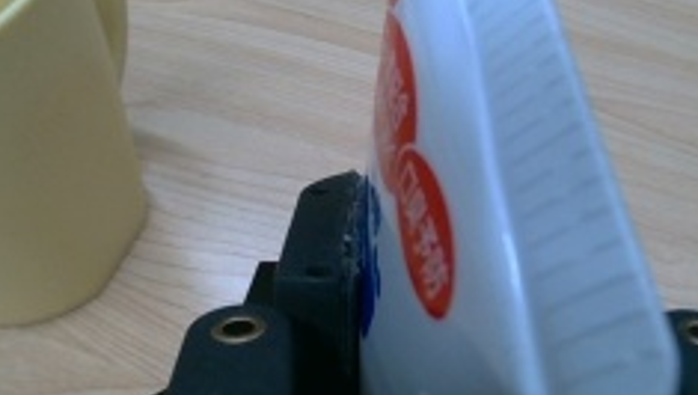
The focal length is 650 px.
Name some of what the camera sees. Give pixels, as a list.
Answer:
- white tube [482, 194]

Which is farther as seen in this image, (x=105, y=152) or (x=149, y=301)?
(x=149, y=301)

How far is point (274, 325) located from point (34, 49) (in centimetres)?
9.0

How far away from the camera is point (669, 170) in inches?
9.03

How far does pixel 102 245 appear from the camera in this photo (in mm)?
192

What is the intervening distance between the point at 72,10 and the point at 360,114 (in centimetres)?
12.2

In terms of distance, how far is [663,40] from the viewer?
27.1 centimetres

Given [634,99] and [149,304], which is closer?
[149,304]

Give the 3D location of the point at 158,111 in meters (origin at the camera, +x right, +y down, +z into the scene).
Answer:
(-0.071, -0.032, 0.248)

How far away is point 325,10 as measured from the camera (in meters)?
0.282

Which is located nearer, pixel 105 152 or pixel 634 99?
pixel 105 152

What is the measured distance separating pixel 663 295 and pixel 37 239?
18.3cm

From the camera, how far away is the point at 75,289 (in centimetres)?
19.2

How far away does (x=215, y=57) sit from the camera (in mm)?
265

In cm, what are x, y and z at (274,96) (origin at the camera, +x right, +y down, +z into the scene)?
(-2.8, -3.9, 25.1)

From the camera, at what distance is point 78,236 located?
0.585 feet

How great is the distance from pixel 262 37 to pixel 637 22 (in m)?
0.163

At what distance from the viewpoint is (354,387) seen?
87 mm
